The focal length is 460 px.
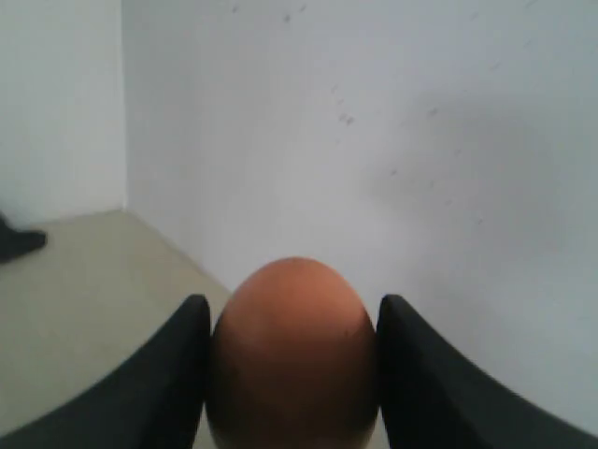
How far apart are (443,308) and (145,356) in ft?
1.251

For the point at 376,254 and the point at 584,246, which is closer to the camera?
the point at 584,246

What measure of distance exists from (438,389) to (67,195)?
883mm

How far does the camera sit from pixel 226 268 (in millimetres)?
686

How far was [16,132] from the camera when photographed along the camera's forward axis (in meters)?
0.745

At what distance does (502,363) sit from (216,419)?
1.198 ft

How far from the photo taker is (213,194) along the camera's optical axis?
673mm

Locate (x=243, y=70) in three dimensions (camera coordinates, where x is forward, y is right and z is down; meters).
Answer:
(0.568, -0.066, -0.165)

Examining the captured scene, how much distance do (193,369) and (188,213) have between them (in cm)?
65.7

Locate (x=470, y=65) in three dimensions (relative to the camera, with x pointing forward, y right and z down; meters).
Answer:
(0.366, 0.136, -0.110)

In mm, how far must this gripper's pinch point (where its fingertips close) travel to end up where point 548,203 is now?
291

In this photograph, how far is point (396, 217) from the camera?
0.443 m

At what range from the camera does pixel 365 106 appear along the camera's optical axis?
445mm

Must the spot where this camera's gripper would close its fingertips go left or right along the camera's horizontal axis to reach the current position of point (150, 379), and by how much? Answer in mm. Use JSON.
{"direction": "left", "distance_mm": 25}

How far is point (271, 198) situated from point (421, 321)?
0.479 metres

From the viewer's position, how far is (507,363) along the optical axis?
1.282 ft

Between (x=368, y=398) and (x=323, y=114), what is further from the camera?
(x=323, y=114)

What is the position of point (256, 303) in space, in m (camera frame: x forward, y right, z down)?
(0.098, -0.009, 0.021)

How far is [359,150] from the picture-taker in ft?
1.510

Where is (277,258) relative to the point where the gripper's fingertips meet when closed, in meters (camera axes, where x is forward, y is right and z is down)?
(0.472, -0.024, 0.037)

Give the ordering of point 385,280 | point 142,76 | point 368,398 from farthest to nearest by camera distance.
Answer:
point 142,76
point 385,280
point 368,398

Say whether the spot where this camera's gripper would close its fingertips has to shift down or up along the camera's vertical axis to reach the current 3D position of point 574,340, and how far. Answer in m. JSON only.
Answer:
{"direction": "down", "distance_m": 0.069}

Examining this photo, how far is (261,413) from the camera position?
88mm

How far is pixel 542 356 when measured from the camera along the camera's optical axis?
0.368 meters

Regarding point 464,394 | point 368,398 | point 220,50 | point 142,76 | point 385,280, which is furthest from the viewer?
point 142,76

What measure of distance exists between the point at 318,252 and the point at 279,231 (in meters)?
0.067
